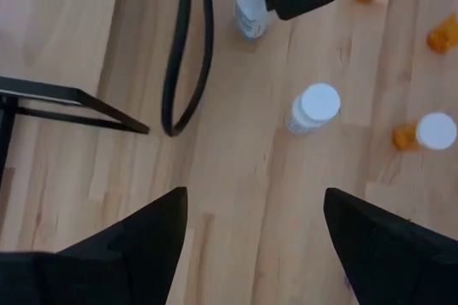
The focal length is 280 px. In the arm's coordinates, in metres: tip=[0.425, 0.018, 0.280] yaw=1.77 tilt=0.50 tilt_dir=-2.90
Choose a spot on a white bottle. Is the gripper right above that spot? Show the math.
White bottle: at (317, 104)
Spot straight below the gripper: (249, 199)
Offset right in the image ≈ 0.075 m
Offset up in the image ≈ 0.105 m
Image right, in the arm's axes = (cos(yaw), sin(yaw)) = (cos(1.77), sin(1.77)) = (-0.198, 0.980)
Image up, in the arm's axes = (-sin(yaw), cos(yaw)) = (-0.980, -0.198)
Move = offset right × image right + offset up × image up = 0.075 × (-0.198, 0.980) + 0.105 × (-0.980, -0.198) = (-0.118, 0.053) m
New position = tip + move = (0.425, 0.018) + (-0.118, 0.053) = (0.307, 0.071) m
Distance to move = √((-0.118)² + 0.053²) = 0.129 m
Lined up (within 0.02 m)? 0.129 ≥ 0.02, so no
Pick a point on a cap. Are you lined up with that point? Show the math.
Cap: at (436, 127)
Spot straight below the gripper: (249, 199)
Offset right in the image ≈ 0.227 m
Offset up in the image ≈ 0.086 m
Image right, in the arm's axes = (cos(yaw), sin(yaw)) = (cos(1.77), sin(1.77)) = (-0.198, 0.980)
Image up, in the arm's axes = (-sin(yaw), cos(yaw)) = (-0.980, -0.198)
Move = offset right × image right + offset up × image up = 0.227 × (-0.198, 0.980) + 0.086 × (-0.980, -0.198) = (-0.129, 0.205) m
New position = tip + move = (0.425, 0.018) + (-0.129, 0.205) = (0.296, 0.223) m
Distance to move = √((-0.129)² + 0.205²) = 0.242 m
Lined up (within 0.02 m)? 0.242 ≥ 0.02, so no
